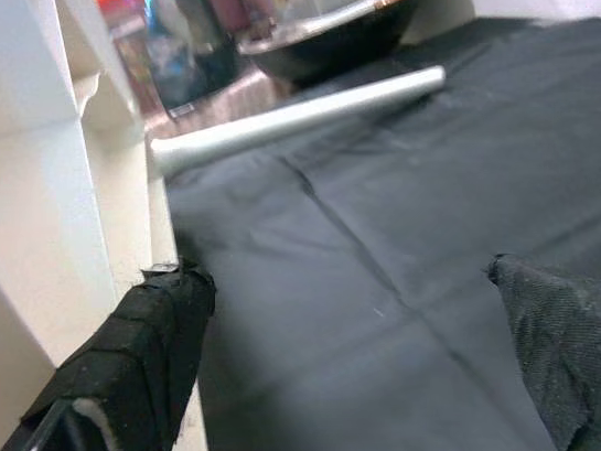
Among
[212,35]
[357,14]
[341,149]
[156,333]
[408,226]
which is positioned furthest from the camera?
[212,35]

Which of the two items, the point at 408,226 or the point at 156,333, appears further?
the point at 408,226

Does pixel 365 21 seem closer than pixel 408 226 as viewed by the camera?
No

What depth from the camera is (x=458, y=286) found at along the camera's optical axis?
12.35 inches

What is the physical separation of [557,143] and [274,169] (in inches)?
13.18

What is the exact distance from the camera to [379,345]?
293 millimetres

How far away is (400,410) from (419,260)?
0.464 ft

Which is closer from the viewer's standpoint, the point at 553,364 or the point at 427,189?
the point at 553,364

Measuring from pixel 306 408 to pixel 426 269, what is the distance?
142 millimetres

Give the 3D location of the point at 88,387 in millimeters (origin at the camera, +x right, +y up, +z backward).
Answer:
(-29, -22, -62)

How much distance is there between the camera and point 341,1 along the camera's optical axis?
73.3 centimetres

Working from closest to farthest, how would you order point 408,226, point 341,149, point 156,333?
point 156,333
point 408,226
point 341,149

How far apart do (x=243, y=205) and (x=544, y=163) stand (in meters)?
0.327

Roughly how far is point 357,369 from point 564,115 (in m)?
0.368

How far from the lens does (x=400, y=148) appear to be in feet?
1.707

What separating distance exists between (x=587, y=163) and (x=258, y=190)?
35.3 centimetres

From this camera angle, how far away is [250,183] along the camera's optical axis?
586 millimetres

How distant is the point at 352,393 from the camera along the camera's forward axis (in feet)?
0.877

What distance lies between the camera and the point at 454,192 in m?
0.422

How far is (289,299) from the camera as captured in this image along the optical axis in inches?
14.77

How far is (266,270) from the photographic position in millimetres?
422

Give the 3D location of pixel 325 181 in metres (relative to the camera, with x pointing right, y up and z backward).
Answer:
(0.030, 0.051, -0.519)

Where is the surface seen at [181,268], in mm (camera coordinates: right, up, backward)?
(-25, -9, -94)
